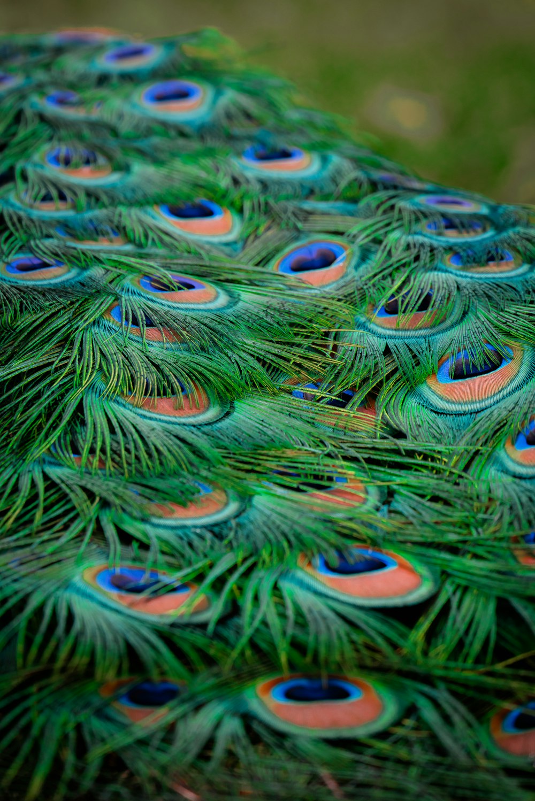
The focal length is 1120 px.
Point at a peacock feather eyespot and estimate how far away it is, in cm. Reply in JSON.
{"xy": [323, 706], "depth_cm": 24.8}
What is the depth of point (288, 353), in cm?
31.1
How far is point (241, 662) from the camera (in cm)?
25.0
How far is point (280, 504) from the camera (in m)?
0.271
